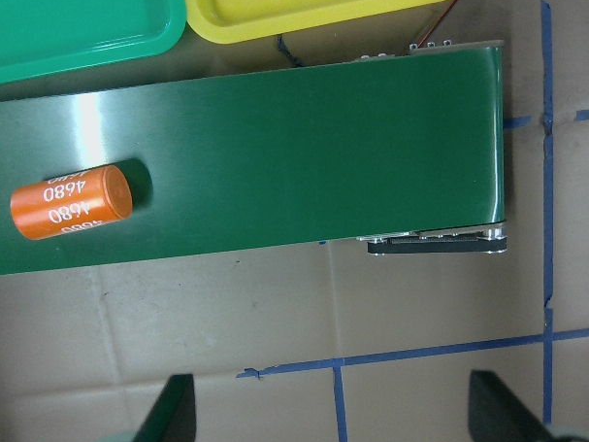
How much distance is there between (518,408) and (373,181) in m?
0.28

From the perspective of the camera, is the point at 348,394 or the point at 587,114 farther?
the point at 348,394

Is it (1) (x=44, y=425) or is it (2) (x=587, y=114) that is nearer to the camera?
(2) (x=587, y=114)

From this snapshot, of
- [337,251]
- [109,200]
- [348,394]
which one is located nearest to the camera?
[109,200]

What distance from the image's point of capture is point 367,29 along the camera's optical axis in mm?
427

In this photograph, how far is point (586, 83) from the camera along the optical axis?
43.8 cm

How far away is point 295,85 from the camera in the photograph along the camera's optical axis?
370 mm

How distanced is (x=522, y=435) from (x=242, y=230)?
12.03 inches

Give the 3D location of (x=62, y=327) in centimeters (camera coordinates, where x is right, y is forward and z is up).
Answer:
(-25.2, 49.0, -11.6)

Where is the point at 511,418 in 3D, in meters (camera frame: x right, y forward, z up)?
(0.057, 0.117, -0.052)

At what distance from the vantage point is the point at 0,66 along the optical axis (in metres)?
0.41

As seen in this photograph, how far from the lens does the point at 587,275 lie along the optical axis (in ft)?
1.58

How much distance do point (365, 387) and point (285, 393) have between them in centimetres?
9.0

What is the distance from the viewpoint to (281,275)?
479 mm

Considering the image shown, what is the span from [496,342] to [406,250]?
0.18 m

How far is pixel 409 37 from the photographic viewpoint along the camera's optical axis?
16.91 inches

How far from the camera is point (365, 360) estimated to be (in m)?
0.50

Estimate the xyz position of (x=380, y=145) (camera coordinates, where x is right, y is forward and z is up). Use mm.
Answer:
(74, 381, 65)

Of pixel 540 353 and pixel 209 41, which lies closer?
pixel 209 41

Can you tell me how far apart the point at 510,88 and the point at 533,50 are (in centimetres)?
4.1

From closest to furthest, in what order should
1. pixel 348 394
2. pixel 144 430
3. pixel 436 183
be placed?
pixel 144 430, pixel 436 183, pixel 348 394

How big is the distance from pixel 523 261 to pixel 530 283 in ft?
0.09

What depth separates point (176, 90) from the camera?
0.37 m
